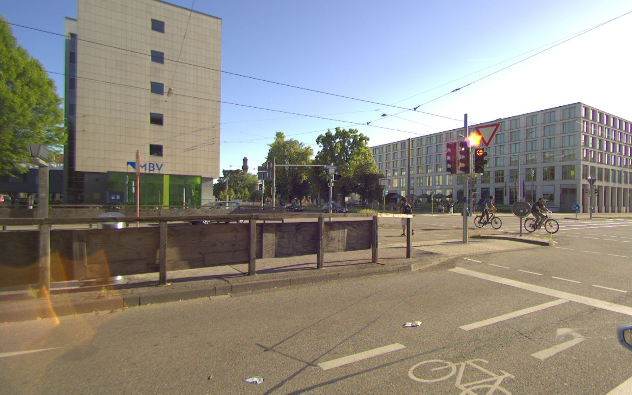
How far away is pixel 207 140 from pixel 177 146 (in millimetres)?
3443

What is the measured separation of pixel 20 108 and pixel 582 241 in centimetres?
3509

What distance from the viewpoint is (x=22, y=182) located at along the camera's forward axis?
55.0m

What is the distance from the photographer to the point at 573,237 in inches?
521

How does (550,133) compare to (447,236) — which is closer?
(447,236)

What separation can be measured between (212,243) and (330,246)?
243 centimetres

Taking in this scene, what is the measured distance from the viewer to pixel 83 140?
32.5 m

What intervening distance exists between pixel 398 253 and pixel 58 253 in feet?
22.2

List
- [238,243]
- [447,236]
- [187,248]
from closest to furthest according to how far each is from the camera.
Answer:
[187,248], [238,243], [447,236]

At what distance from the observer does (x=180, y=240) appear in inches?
205

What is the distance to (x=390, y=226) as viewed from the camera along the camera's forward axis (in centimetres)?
1823

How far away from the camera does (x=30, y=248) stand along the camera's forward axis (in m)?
4.29

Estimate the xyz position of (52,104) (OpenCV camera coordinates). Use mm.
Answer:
(-23259, -7985, 28332)

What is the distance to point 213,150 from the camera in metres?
38.8

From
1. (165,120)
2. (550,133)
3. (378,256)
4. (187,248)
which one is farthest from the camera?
(550,133)

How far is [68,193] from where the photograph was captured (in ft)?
142

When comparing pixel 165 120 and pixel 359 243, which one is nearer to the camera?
pixel 359 243

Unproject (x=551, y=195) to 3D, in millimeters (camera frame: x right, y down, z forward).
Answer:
(53019, -1047, 73657)

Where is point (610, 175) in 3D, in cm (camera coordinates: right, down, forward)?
(7127, -560, 7919)

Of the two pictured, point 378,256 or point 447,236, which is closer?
point 378,256

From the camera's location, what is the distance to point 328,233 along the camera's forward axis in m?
6.61

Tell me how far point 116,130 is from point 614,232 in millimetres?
40628

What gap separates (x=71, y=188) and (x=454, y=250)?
50.2m
